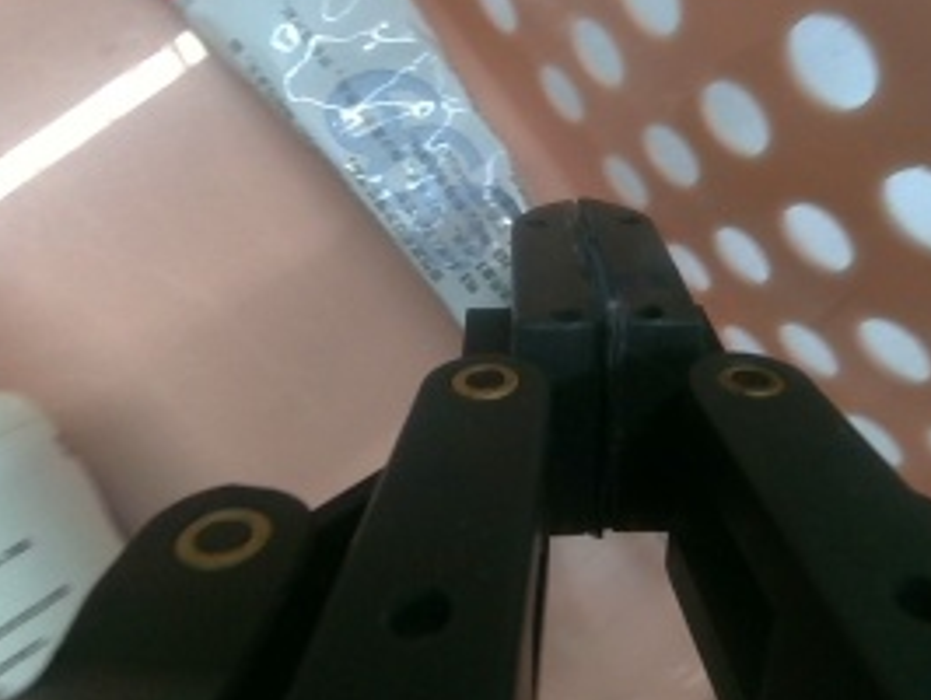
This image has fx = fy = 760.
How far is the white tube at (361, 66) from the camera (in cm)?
10.9
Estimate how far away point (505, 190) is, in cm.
10.9
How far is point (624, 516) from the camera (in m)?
0.08
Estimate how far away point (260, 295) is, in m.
0.12
